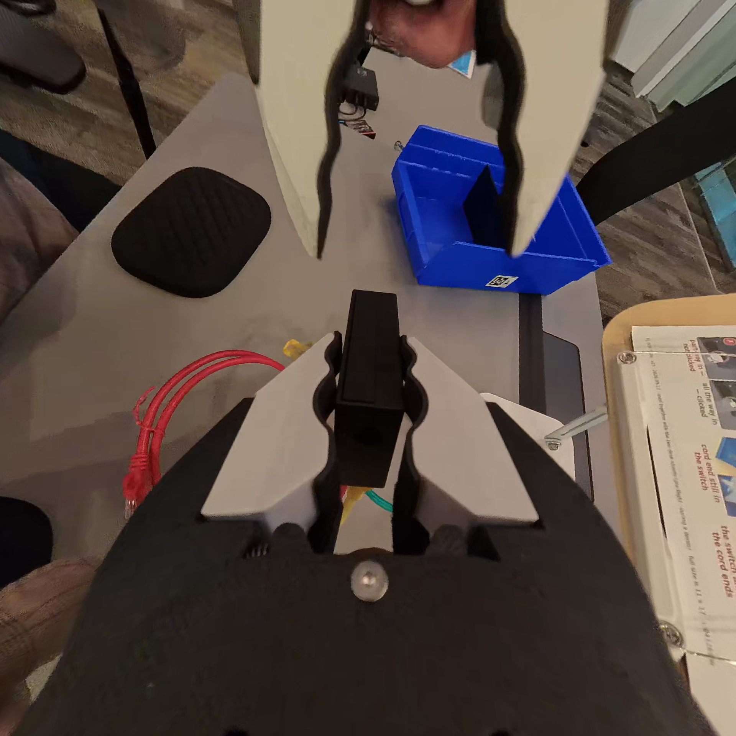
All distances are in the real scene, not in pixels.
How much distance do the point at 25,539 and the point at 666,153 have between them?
145.3 cm

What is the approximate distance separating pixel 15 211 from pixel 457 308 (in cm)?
53.4

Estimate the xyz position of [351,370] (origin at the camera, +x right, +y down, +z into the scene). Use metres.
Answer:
(-0.006, 0.001, 0.115)

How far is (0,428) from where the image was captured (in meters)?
0.26

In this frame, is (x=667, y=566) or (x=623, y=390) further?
(x=623, y=390)

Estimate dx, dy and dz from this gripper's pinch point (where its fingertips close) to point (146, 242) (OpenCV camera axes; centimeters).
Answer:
(-24.2, -12.3, 18.5)

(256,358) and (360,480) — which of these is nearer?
(360,480)

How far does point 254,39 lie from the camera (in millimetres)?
91

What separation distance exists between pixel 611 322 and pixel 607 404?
0.09 m

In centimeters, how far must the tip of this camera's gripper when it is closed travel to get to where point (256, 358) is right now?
18.2

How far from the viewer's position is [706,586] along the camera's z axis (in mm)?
191

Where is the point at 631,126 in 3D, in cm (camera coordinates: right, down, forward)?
(265.5, -243.8, 311.5)

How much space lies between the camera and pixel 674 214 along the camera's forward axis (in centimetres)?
264.5

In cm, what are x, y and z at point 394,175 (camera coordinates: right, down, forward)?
(4.2, -30.1, 48.2)

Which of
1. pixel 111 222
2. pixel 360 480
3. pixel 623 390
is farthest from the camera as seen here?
pixel 111 222

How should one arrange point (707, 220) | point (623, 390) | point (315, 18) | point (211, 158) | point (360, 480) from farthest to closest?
point (707, 220) > point (211, 158) > point (623, 390) > point (360, 480) > point (315, 18)

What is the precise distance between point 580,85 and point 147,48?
303 millimetres

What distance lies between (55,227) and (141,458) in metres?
0.33

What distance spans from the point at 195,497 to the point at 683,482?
0.31m

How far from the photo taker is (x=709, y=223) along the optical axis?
2.81m

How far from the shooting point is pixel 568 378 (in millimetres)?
490

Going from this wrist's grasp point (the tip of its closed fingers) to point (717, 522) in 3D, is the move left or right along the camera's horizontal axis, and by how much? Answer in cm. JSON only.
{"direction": "right", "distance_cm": 23.0}

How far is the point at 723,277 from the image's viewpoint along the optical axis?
2.48m

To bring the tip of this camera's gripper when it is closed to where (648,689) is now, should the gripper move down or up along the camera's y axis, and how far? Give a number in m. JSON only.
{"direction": "down", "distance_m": 0.059}

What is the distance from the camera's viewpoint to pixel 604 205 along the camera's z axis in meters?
0.92

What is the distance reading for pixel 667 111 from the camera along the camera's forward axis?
11.854 ft

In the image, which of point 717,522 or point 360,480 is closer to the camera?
point 360,480
